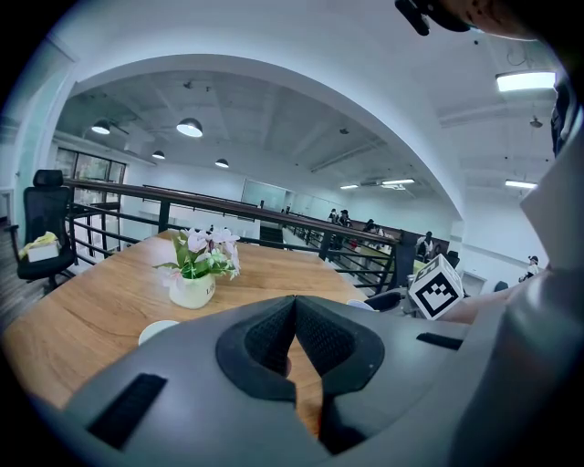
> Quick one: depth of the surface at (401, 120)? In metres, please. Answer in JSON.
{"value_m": 1.198}
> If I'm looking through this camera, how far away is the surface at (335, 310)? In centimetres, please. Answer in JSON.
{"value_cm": 7.9}
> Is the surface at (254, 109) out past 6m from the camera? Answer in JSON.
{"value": false}
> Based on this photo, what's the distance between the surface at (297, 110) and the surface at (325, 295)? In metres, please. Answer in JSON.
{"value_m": 3.922}
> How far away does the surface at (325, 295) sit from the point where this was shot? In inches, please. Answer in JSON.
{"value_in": 19.0}
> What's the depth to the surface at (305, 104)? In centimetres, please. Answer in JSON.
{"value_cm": 251.2}
